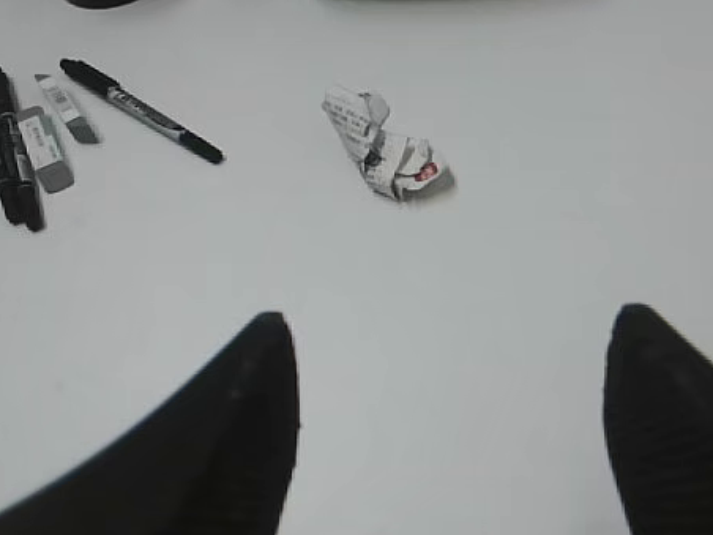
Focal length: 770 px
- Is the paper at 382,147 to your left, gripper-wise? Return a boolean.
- True
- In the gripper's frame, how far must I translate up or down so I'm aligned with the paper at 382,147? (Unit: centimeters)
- You'd move 7.0 cm down.
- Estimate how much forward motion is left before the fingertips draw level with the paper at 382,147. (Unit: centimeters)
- 29.9 cm in the pointing direction.
